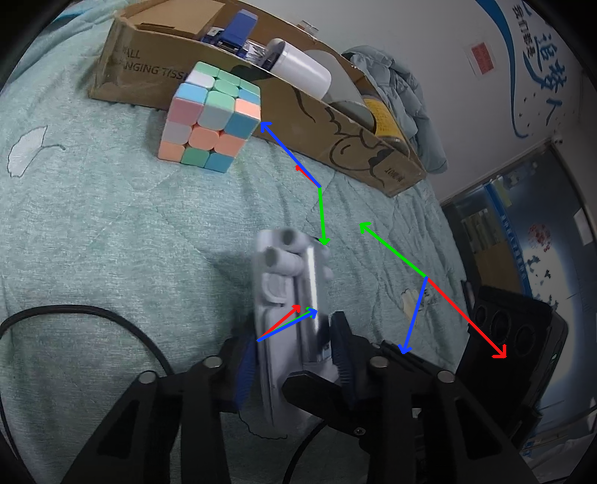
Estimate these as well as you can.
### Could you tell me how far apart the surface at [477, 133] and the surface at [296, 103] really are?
195.6 cm

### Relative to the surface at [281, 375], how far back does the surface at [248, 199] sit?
6.7 cm

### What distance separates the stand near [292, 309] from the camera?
11.8 cm

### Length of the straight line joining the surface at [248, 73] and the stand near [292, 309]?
17.8 cm

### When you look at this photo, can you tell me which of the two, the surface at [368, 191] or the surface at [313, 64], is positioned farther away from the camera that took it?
the surface at [368, 191]

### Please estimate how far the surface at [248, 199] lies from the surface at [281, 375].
12.8 cm

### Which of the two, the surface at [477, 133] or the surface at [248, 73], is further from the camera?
the surface at [477, 133]

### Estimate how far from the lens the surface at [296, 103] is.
17.4 cm

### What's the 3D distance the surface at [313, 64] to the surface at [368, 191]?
19.5 cm

